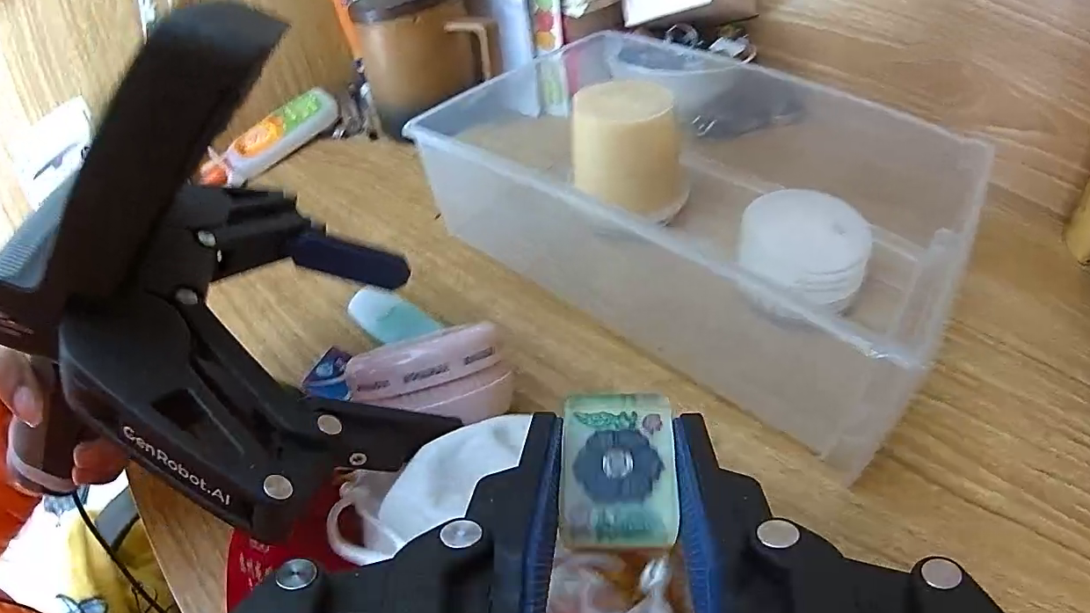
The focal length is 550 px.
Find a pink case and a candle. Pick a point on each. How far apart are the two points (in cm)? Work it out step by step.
Pink case: pixel (437, 374), depth ≈ 17.2 cm
Candle: pixel (626, 149), depth ≈ 26.3 cm
Gap in the image plane ≈ 11.8 cm
Depth gap = 26.3 − 17.2 = 9.1 cm
Straight-line distance = √(gap in the image plane² + depth gap²) = √(11.8² + 9.1²) = 14.9 cm
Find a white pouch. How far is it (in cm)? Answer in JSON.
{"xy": [454, 479], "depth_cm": 13.5}
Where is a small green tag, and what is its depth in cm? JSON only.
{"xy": [617, 470], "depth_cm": 10.9}
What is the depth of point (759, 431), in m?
0.209
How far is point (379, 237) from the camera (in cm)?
31.3
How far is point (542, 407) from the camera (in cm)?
22.4
